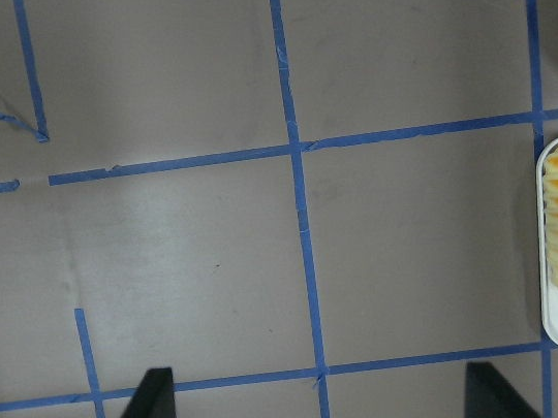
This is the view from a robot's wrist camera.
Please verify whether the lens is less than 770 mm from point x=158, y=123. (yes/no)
yes
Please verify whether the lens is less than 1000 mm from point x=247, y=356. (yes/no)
yes
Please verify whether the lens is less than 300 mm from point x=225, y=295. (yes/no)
no
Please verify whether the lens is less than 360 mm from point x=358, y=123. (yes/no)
no
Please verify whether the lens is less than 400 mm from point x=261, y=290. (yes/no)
no
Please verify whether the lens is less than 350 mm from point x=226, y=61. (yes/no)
no
